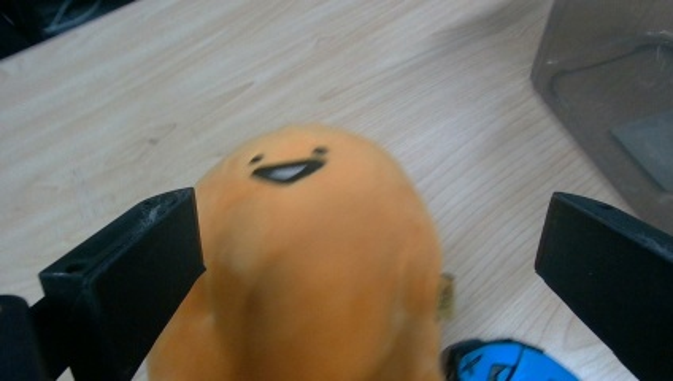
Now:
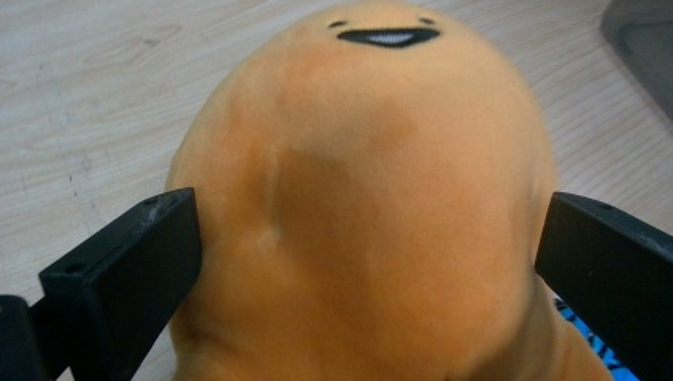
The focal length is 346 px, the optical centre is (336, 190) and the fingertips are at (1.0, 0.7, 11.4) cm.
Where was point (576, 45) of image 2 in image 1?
[511, 96]
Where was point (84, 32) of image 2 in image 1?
[104, 139]
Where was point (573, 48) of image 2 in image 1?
[508, 100]
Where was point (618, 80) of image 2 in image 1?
[548, 126]
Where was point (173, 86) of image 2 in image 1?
[170, 177]
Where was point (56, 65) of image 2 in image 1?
[85, 169]
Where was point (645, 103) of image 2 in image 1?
[572, 147]
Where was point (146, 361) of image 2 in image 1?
out of view
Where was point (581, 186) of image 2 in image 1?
[509, 232]
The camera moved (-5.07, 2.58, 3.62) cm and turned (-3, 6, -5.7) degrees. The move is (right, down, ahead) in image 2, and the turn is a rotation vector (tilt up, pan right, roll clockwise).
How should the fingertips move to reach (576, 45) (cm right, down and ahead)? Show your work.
In image 1: (511, 96)
Lens distortion: small
Without the rotation = (511, 96) rotated by (3, -6, 5.7) degrees = (479, 97)
Parallax in x = 479 − 576 = -97 px
Pixels from centre = 479 − 336 = 143 px
Depth = (focal length × move right − pixels from centre × move ahead) ÷ parallax = (346 × (-5.07) − 143 × 3.62) ÷ (-97) = (-1754.22 − 517.66) ÷ (-97) = -2271.88 ÷ (-97) = 23.4 cm
Right of the camera ≈ 16.5 cm
Down from the camera ≈ -10.0 cm
Offset = (right, down, depth) − fingertips = (16.5, -10.0, 23.4) − (1.0, 0.7, 11.4) = (15.5, -10.7, 12.0) cm
Is that point where the fingertips would close? no
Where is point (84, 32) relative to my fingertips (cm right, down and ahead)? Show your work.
In image 1: (104, 139)
Lens distortion: small
Without the rotation = (104, 139) rotated by (3, -6, 5.7) degrees = (52, 88)
Parallax in y = 88 − 32 = 56 px
Pixels from centre = 88 − 190 = -102 px
Depth = (focal length × move down − pixels from centre × move ahead) ÷ parallax = (346 × 2.58 − (-102) × 3.62) ÷ 56 = (892.68 − (-369.24)) ÷ 56 = 1261.92 ÷ 56 = 22.5 cm
Right of the camera ≈ -16.6 cm
Down from the camera ≈ -10.4 cm
Offset = (right, down, depth) − fingertips = (-16.6, -10.4, 22.5) − (1.0, 0.7, 11.4) = (-17.6, -11.1, 11.1) cm
Is that point where the fingertips would close? no
